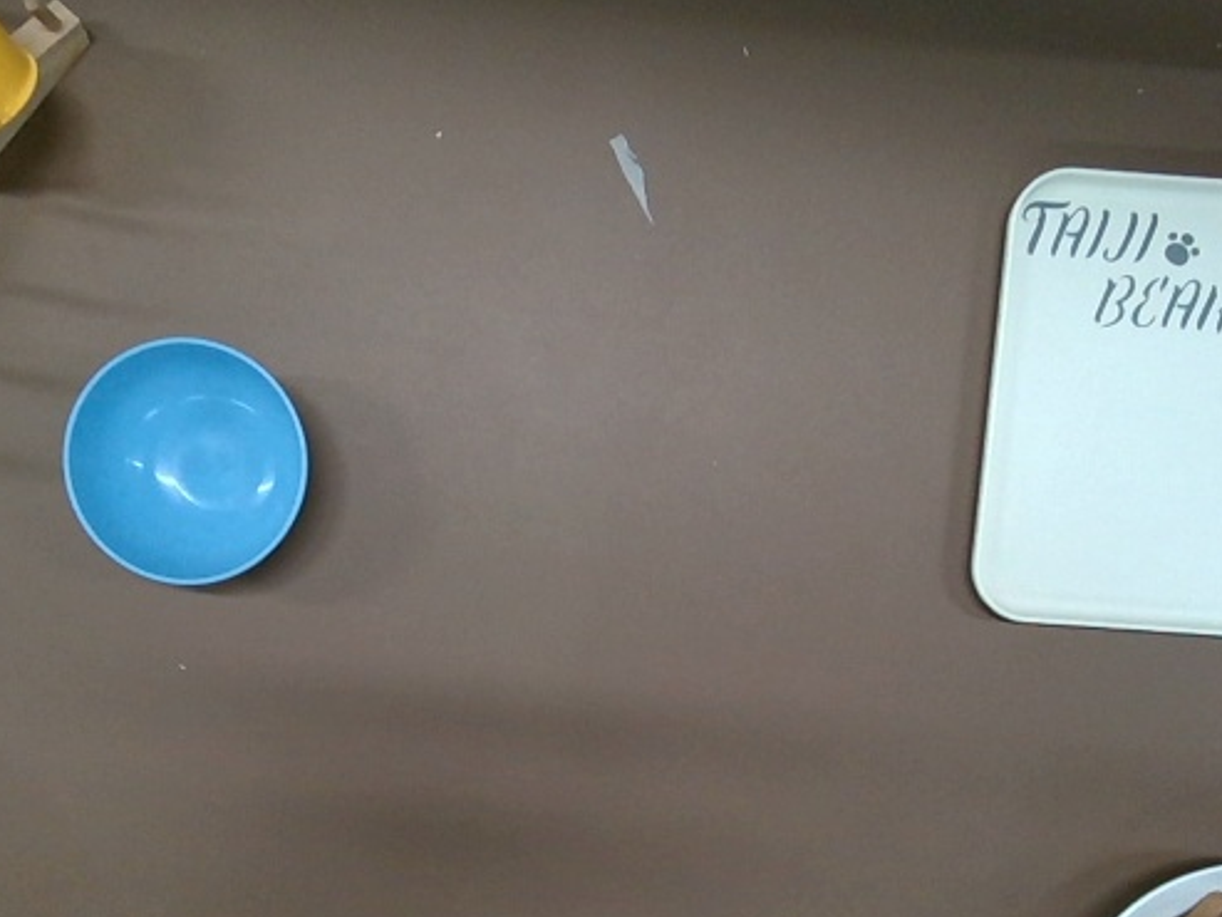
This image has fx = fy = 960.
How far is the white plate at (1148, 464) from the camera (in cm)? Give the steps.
Physical span ≈ 26.5 cm
Edge pixels: (1142, 627), (1172, 177)
Span in pixels = √((1172 − 1142)² + (627 − 177)²) = 451 px
Distance from the camera = focal length × physical span ÷ span in pixels = 960 × 26.5 ÷ 451 = 56.4 cm
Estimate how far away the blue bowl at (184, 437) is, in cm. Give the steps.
Physical span ≈ 13.5 cm
Edge pixels: (185, 338), (185, 583)
Span in pixels = 583 − 338 = 245 px
Distance from the camera = focal length × physical span ÷ span in pixels = 960 × 13.5 ÷ 245 = 52.9 cm
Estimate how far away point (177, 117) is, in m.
0.558
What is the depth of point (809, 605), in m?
0.576
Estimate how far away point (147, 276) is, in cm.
56.5
